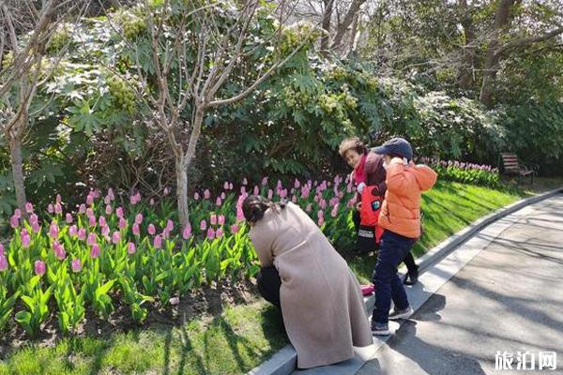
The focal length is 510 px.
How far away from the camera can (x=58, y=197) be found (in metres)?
4.57

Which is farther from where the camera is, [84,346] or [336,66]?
[336,66]

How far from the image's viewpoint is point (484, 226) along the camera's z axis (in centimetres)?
836

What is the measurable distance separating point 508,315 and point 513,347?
661 mm

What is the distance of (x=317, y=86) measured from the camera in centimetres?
643

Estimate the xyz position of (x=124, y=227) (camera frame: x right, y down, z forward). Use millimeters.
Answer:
(-1315, 334, 4266)

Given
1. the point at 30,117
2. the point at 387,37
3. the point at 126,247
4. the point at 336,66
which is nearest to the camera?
the point at 126,247

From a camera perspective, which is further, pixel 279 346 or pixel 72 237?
pixel 72 237

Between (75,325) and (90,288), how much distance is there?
10.0 inches

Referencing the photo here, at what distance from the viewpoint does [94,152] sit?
5.56 metres

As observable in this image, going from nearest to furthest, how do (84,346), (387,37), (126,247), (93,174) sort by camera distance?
(84,346) < (126,247) < (93,174) < (387,37)

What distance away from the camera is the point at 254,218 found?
3463 mm

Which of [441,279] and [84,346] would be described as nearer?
[84,346]

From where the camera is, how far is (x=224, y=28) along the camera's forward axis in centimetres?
636

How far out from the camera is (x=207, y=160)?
6.29 m

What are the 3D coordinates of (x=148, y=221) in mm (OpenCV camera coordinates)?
(-1298, 335, 4984)

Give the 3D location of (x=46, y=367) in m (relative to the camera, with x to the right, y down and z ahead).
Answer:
(-1.31, 1.00, 2.84)

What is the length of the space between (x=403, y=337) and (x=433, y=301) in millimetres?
915

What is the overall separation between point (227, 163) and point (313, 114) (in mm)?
1304

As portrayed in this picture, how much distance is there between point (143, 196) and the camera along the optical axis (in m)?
5.93

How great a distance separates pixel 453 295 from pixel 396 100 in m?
3.97

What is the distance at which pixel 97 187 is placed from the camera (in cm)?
566

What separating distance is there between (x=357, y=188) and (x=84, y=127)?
9.25 feet
